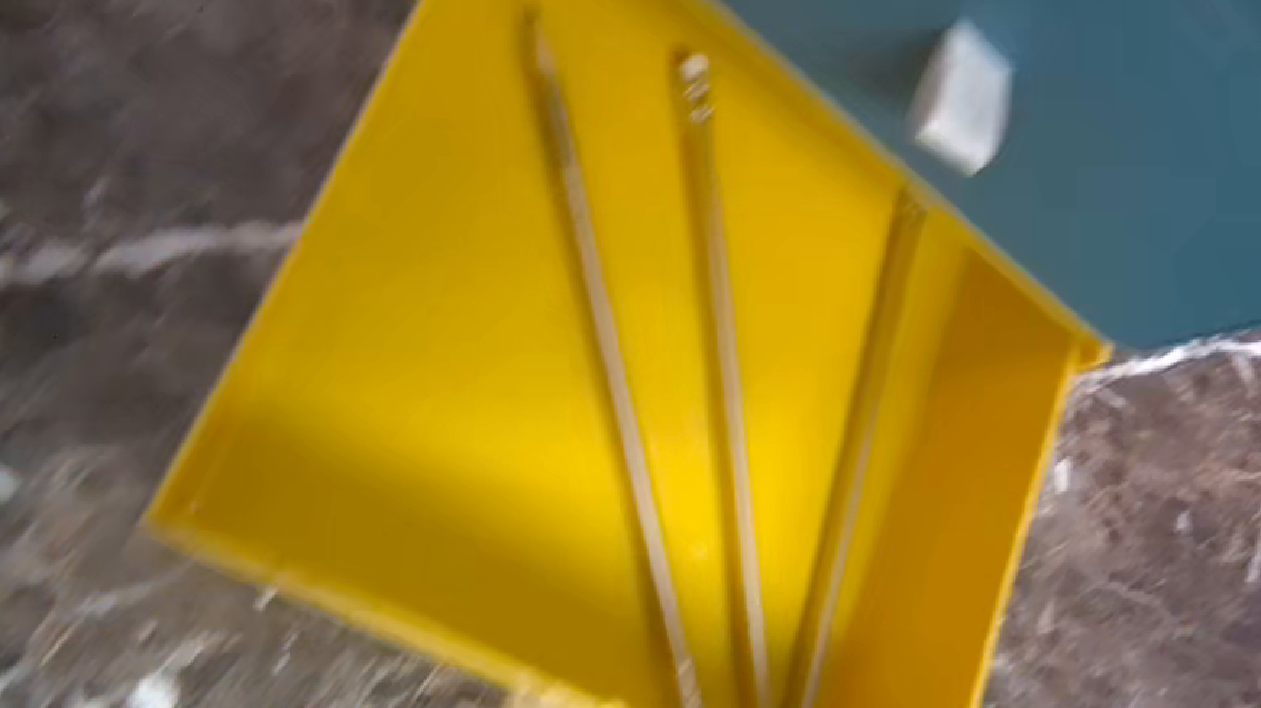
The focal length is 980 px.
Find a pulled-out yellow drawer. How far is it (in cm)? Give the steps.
Pixel: (403, 469)
Edge pixels: (331, 178), (1027, 520)
Size in pixels = sqrt((1027 - 331)**2 + (520 - 178)**2) = 775 px
Physical size ~ 19.6 cm
Depth = focal length * physical size / size in pixels = 980 * 19.6 / 775 = 24.8 cm
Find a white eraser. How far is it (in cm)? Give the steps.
Pixel: (962, 102)
Edge pixels: (937, 157), (992, 47)
Size in pixels = sqrt((992 - 937)**2 + (157 - 47)**2) = 123 px
Physical size ~ 2.4 cm
Depth = focal length * physical size / size in pixels = 980 * 2.4 / 123 = 19.1 cm
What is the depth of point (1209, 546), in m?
0.39
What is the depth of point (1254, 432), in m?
0.41
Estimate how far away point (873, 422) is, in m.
0.30
